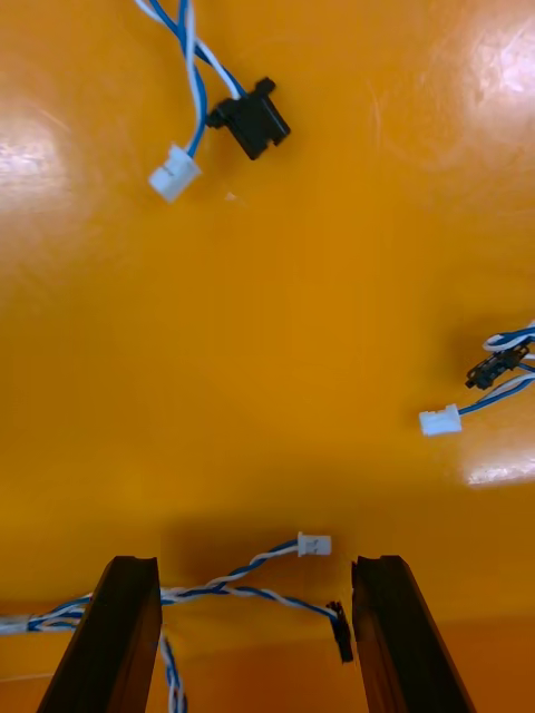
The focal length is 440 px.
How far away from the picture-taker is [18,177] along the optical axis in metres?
0.084

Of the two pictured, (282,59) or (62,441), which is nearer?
(282,59)

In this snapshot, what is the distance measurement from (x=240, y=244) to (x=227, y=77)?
29mm

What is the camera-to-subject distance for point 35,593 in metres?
0.120

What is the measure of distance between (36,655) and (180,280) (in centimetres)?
12.1

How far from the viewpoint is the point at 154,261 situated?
89mm

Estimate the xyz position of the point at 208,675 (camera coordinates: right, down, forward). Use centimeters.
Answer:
(-1.4, 9.2, 12.5)

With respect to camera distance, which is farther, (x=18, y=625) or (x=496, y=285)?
(x=18, y=625)

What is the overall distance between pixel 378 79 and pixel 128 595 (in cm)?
11.0

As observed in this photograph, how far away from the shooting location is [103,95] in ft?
0.260

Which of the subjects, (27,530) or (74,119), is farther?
(27,530)

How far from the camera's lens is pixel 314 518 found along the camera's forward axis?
4.34 inches

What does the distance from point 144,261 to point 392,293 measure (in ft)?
0.169

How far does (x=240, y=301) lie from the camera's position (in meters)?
0.092

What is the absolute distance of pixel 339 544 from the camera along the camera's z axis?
113 mm

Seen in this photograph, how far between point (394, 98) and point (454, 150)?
15mm

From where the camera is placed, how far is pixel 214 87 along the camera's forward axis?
3.02 inches

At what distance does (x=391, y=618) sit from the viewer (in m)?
0.082

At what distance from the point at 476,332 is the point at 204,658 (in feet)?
0.385

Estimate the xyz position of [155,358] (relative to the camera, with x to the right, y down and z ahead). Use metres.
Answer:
(-0.022, 0.000, 0.096)

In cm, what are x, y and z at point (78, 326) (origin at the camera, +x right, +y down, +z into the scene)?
(-3.8, -0.6, 9.4)
